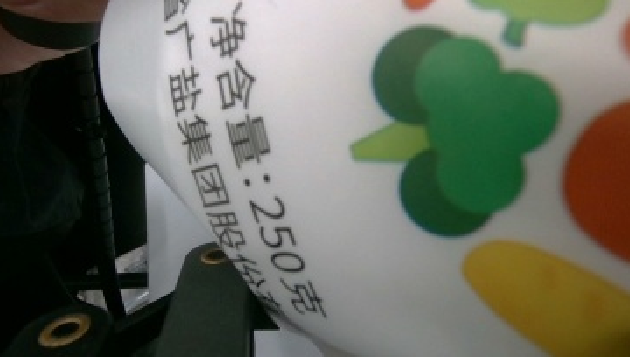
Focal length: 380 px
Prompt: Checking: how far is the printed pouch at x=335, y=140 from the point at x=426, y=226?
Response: 1.7 centimeters

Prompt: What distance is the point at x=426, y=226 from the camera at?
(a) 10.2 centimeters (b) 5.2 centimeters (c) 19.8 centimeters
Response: b

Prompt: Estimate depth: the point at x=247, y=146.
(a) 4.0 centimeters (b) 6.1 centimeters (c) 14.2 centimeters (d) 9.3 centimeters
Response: b

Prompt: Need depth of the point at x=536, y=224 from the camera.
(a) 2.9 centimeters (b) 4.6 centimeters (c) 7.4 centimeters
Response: b

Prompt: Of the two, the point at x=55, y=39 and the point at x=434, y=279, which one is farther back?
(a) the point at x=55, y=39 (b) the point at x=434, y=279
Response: a

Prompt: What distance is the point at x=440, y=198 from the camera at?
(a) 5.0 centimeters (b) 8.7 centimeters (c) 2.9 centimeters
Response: a

